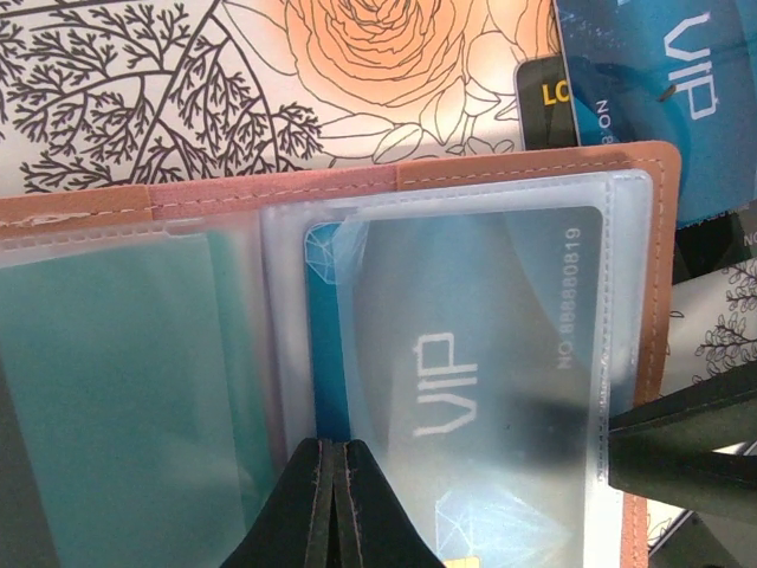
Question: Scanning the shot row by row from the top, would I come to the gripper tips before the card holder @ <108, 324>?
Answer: no

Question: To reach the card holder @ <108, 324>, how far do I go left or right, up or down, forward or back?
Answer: left: 34 millimeters / up: 34 millimeters / back: 6 millimeters

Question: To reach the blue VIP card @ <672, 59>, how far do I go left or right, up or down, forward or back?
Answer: right: 70 millimeters / up: 69 millimeters / forward: 44 millimeters

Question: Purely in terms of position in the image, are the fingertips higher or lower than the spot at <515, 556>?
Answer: higher

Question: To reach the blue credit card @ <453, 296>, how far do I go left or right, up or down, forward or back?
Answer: right: 21 millimeters / up: 31 millimeters / forward: 9 millimeters

